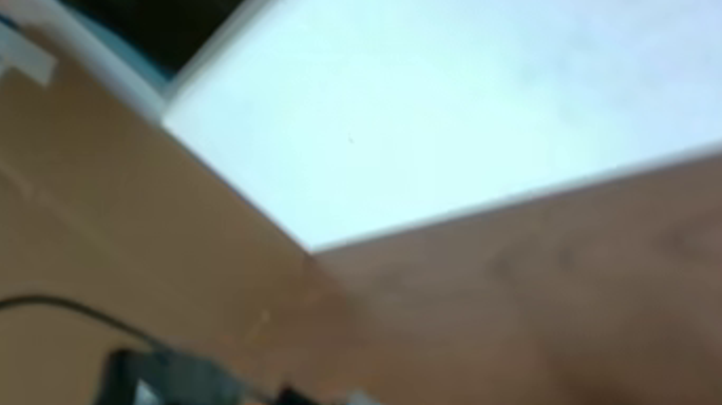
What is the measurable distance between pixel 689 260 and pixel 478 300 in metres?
0.22

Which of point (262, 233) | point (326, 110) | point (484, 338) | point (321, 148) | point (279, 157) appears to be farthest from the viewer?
point (262, 233)

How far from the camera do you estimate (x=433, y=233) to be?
3.046ft

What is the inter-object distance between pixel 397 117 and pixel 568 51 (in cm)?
23.8

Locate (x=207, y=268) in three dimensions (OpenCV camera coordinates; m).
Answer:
(-0.257, 0.111, 1.117)

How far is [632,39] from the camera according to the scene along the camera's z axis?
0.61 m

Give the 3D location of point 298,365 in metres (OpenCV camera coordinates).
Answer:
(-0.089, 0.230, 0.948)

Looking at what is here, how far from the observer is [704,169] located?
0.64 m

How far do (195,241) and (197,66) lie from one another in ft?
0.95

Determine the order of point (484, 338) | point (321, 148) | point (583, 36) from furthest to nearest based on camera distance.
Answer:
point (321, 148)
point (484, 338)
point (583, 36)

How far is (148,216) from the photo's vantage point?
1075 mm

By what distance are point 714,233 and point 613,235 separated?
9.8cm

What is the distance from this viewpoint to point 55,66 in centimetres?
103.0

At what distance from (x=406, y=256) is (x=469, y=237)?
0.12 metres

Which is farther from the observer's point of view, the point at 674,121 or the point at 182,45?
the point at 182,45

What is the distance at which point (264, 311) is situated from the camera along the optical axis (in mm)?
1165

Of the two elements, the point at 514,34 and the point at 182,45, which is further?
the point at 182,45

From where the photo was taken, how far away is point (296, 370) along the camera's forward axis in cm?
94.3

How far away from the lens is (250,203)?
3.879 feet

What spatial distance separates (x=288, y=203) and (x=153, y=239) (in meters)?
0.23

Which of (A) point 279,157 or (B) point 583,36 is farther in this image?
(A) point 279,157

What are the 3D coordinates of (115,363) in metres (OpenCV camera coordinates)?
(-0.117, 0.077, 0.310)

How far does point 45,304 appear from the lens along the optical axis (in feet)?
3.16
